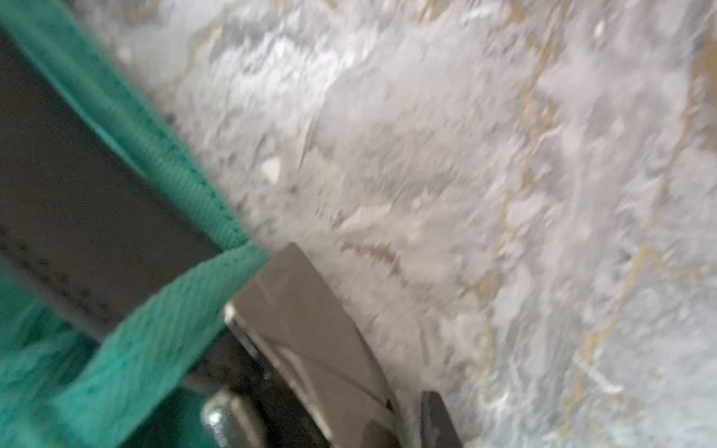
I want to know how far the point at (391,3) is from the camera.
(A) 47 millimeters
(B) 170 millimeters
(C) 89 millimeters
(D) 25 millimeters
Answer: C
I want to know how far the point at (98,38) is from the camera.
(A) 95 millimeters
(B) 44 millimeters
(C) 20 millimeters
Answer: A
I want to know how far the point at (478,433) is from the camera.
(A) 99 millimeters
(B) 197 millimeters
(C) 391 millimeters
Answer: A
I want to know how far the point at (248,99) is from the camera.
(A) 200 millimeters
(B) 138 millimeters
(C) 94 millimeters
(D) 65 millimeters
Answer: C
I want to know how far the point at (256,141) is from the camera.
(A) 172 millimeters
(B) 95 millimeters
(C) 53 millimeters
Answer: B
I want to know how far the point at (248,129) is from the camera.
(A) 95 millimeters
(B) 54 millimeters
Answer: A
